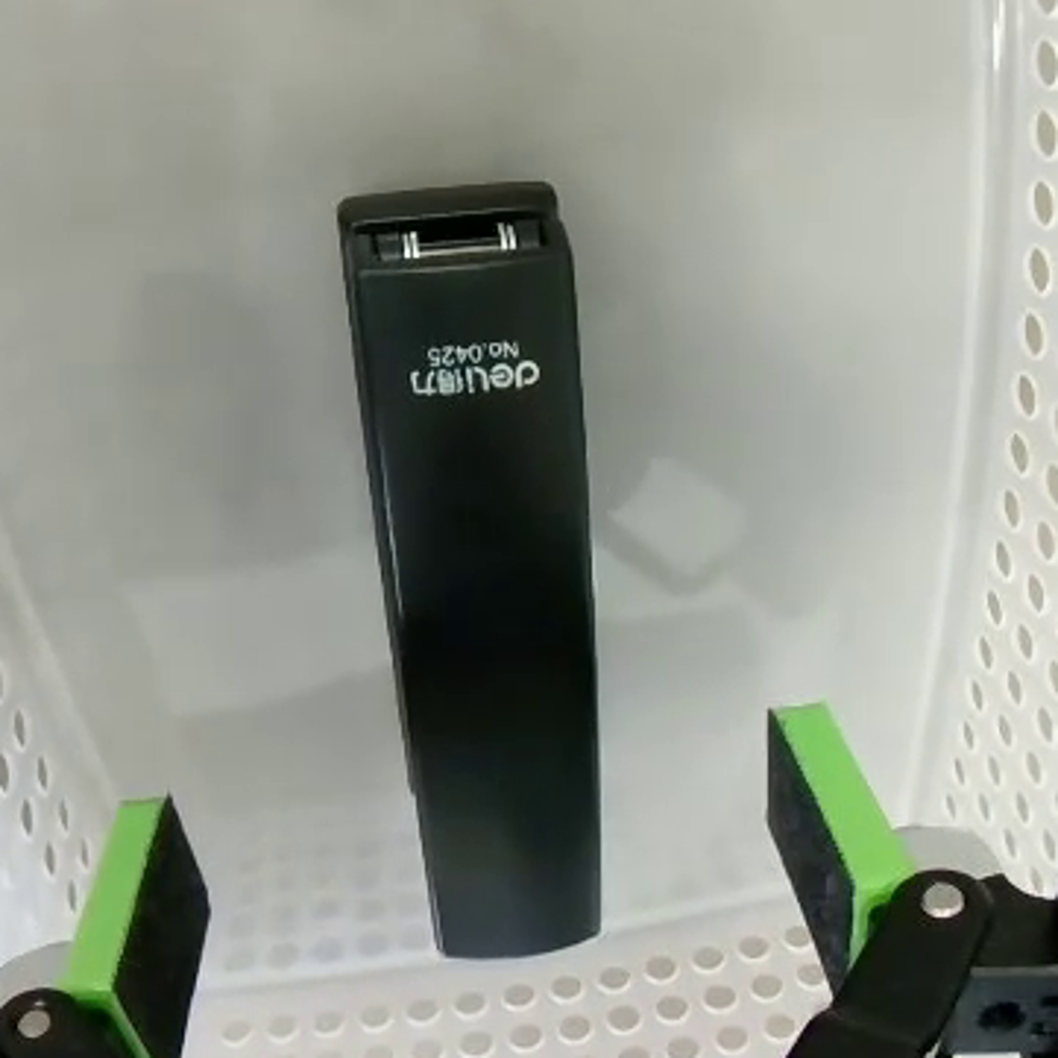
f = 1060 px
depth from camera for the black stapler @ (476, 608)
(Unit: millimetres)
Approx. 139 mm
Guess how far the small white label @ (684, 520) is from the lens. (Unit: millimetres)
Approx. 190 mm
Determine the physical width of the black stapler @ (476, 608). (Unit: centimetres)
Approx. 2.8 cm
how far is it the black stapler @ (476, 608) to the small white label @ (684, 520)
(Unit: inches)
Approx. 2.6 in
